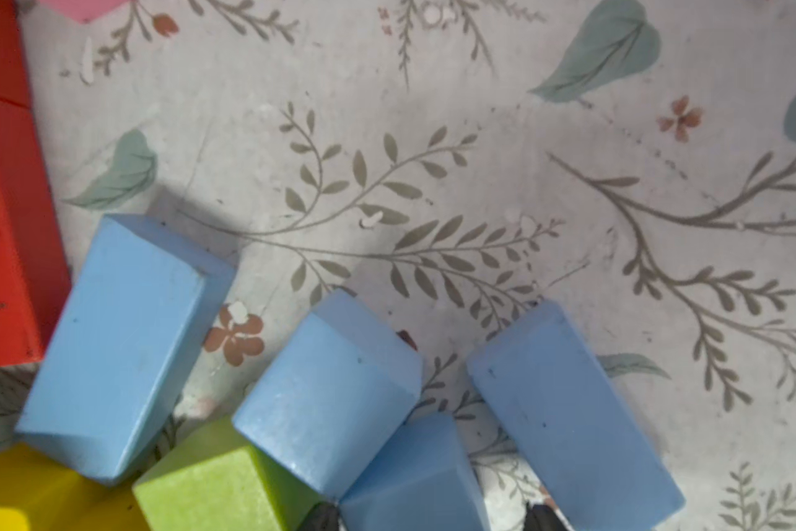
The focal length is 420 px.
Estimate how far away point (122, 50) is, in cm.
10.8
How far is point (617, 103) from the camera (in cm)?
11.0
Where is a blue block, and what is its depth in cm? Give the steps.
Pixel: (149, 289)
Endpoints: (66, 465), (175, 234)
Size in the image = sqrt((175 - 66)^2 + (465 - 234)^2) = 255 px
Physical size ≈ 6.3 cm
Depth = focal length * physical size / size in the image = 420 * 6.3 / 255 = 10.4 cm
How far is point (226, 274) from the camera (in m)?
0.11
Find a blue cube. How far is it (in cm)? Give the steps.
Pixel: (335, 392)
Endpoints: (281, 352), (388, 438)
Size in the image = sqrt((388 - 281)^2 + (438 - 352)^2) = 137 px
Physical size ≈ 3.0 cm
Depth = focal length * physical size / size in the image = 420 * 3.0 / 137 = 9.2 cm
